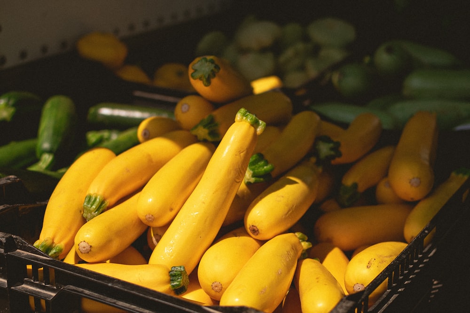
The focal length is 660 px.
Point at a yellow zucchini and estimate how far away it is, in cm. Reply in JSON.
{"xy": [210, 197], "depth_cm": 66.3}
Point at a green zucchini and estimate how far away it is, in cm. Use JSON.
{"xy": [123, 114], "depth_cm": 101.8}
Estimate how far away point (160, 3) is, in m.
1.309
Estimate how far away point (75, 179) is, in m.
0.726
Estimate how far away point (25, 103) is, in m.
0.974
